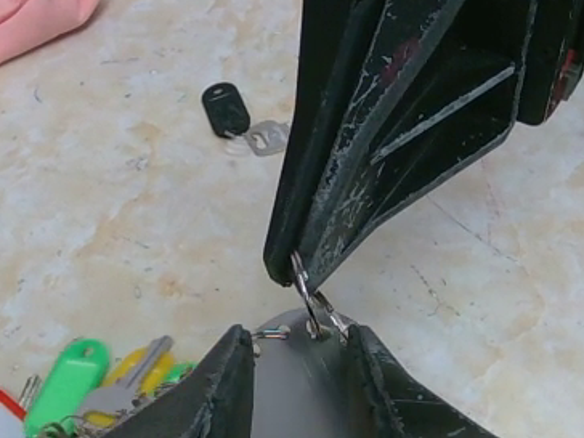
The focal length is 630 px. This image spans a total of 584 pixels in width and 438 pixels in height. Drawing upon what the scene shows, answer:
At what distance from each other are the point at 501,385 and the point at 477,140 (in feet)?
0.372

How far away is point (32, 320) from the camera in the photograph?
0.913ft

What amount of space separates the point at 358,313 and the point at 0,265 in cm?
17.3

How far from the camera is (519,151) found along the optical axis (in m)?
0.329

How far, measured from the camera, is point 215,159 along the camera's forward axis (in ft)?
1.117

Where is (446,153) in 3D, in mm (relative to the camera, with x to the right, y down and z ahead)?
(43, -18, 175)

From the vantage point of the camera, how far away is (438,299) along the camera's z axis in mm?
270

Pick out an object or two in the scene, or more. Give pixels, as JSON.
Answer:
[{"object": "small metal ring", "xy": [308, 297]}]

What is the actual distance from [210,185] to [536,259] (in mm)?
163

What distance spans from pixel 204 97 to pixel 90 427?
0.679 ft

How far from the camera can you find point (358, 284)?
27.9cm

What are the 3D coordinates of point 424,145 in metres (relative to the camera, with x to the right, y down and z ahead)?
(0.036, -0.020, 0.173)

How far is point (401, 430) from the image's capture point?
8.4 centimetres

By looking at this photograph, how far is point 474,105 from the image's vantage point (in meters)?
0.176

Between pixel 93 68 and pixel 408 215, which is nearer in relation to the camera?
pixel 408 215

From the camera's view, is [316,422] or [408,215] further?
[408,215]

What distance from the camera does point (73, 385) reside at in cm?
24.4

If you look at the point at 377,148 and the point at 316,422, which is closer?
the point at 377,148
